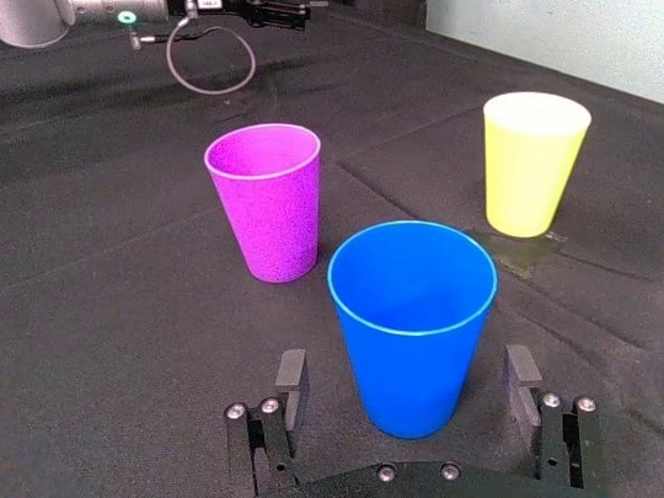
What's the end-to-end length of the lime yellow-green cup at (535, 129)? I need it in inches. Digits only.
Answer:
3.7
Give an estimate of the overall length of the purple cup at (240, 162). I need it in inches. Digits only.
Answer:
3.7
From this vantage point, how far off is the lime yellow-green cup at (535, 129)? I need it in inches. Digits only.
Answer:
10.9
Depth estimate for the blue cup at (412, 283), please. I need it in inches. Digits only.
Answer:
8.9
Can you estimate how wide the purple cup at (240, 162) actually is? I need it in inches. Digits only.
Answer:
2.1
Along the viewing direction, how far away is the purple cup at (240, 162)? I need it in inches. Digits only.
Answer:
11.6
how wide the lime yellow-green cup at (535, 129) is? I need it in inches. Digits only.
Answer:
2.1
